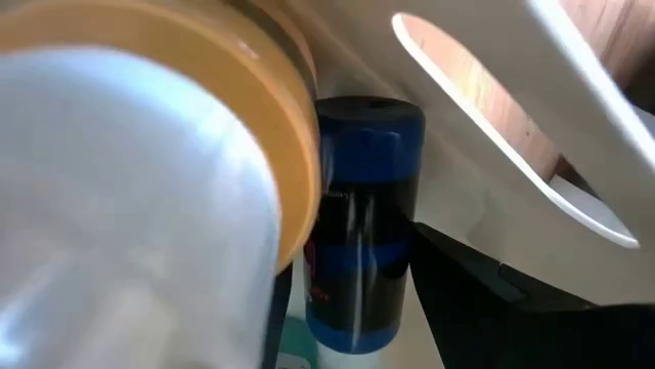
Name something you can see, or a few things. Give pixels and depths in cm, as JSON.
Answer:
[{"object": "blue bottle", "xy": [357, 221], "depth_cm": 8.5}]

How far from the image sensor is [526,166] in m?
0.116

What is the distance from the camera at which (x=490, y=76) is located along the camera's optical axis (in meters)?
0.102

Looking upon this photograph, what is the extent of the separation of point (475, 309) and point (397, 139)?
1.60 inches

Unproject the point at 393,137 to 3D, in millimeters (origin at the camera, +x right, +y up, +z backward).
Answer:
(16, 10, -80)

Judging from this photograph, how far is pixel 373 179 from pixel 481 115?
5.0cm

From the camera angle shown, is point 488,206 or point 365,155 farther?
point 488,206

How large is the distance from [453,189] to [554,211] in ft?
0.141

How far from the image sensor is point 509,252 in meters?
0.132

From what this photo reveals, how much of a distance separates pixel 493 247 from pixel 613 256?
55mm

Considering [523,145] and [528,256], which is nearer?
[523,145]

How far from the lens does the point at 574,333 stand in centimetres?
4.5

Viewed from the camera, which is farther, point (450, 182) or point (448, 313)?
point (450, 182)

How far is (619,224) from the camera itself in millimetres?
130

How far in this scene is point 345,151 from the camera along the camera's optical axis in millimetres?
80

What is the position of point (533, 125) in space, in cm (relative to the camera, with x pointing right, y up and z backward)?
(6.9, 1.8, -11.0)

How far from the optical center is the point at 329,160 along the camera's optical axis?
0.082 m

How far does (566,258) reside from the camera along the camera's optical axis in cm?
13.7
